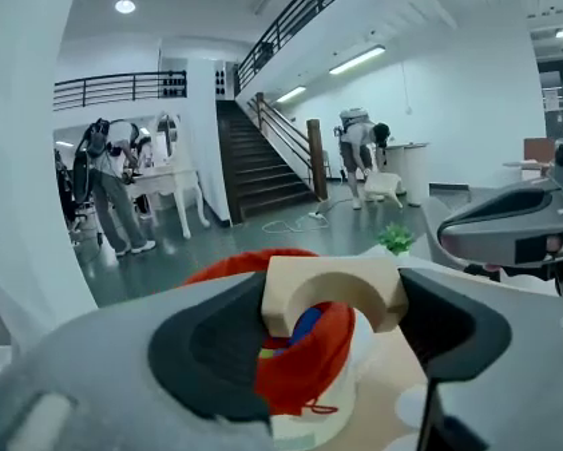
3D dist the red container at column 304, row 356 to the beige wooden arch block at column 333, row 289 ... 0.07 meters
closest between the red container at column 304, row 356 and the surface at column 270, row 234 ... the red container at column 304, row 356
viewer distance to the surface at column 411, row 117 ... 2.41 meters
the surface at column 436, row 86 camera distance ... 1.85 meters
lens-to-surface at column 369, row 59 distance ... 2.56 meters
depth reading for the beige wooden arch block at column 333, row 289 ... 0.09 meters
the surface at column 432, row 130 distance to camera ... 2.20 meters
